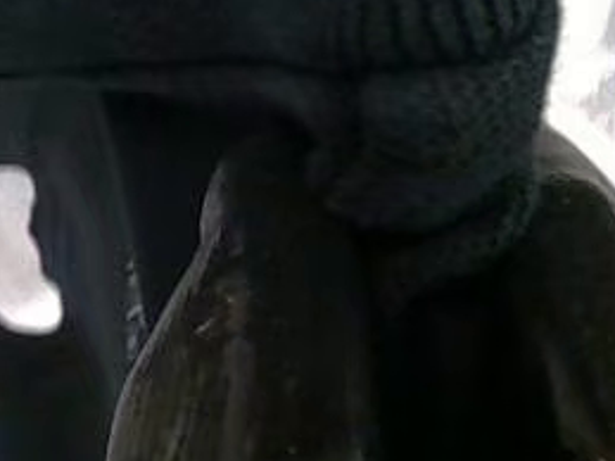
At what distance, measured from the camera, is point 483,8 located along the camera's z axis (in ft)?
0.20

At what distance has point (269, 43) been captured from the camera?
7.3 centimetres

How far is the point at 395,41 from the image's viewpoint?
6.4 cm

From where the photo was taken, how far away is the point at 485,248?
66 mm

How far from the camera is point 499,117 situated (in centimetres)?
6.4

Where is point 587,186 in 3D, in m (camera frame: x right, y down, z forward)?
(0.020, -0.003, 0.069)

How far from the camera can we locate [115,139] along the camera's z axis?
0.10m

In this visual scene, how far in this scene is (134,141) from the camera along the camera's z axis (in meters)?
0.09

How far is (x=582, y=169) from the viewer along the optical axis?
71 mm

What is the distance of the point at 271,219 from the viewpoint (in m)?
0.07

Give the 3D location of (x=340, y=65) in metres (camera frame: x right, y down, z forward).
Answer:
(0.002, -0.012, 0.067)

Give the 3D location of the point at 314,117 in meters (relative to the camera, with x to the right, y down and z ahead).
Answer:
(0.000, -0.008, 0.070)
